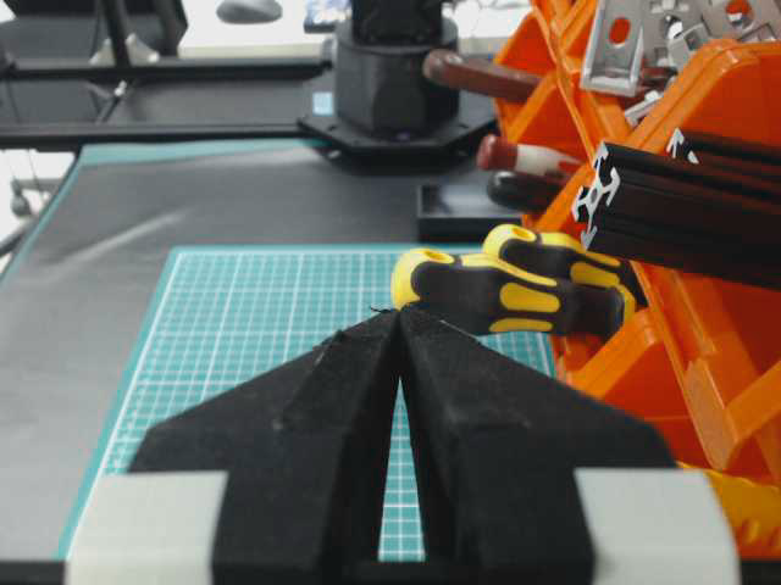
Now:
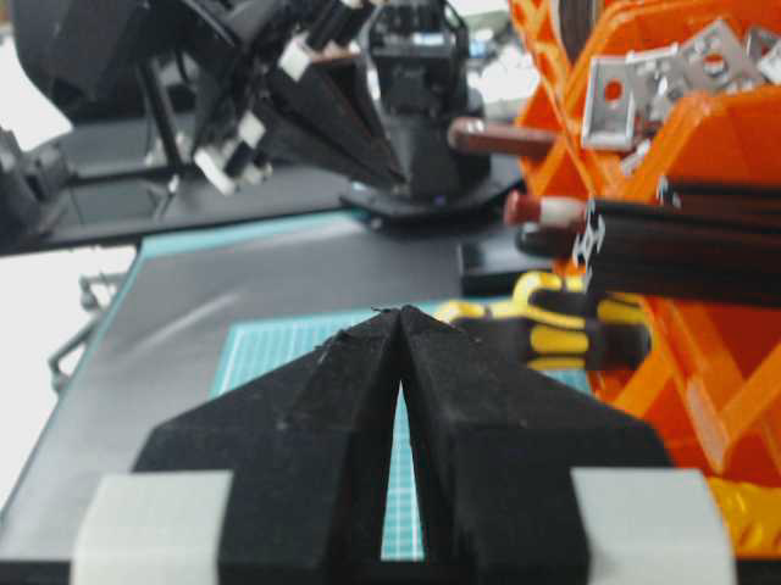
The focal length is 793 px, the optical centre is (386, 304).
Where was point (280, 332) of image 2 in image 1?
[224, 259]
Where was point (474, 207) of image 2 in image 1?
[437, 147]
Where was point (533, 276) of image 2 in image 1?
[506, 227]
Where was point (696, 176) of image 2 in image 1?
[713, 133]
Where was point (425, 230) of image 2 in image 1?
[385, 166]
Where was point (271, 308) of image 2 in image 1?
[216, 233]
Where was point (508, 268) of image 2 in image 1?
[470, 215]
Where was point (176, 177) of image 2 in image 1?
[123, 81]
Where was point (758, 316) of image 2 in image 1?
[765, 296]
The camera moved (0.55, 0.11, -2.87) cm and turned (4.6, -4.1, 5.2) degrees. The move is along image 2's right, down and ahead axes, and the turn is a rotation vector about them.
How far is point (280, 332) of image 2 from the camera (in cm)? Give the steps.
Same point in image 1: (224, 259)
Lens distortion: small
Without the rotation = (224, 259) rotated by (-4.6, 4.1, -5.2) degrees = (282, 335)
Shift in y = 335 − 332 = 3 px, too small to triangulate
Depth ≈ 64.8 cm
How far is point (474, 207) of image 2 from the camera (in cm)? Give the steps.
Same point in image 1: (437, 147)
Lens distortion: small
Without the rotation = (437, 147) rotated by (-4.6, 4.1, -5.2) degrees = (482, 205)
Shift in x = 482 − 474 = 8 px, too small to triangulate
Depth ≈ 73.8 cm
